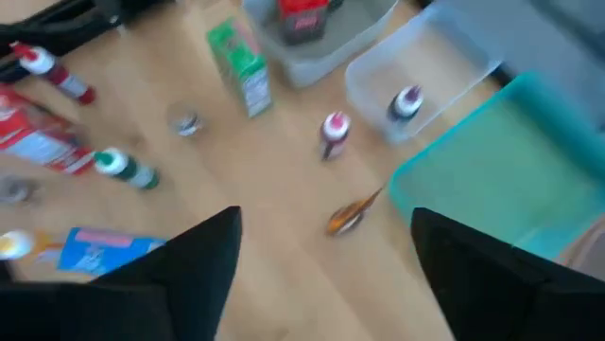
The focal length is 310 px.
To close the sideways distance to the orange taco-mix packet at (352,215), should the arm shift left or right as seen by the wrist camera?
Answer:
right
On which side of the orange taco-mix packet at (352,215), left or right as the camera sees it, should a brace go so it doesn't tip when the gripper pushes it sideways?
Answer:
right
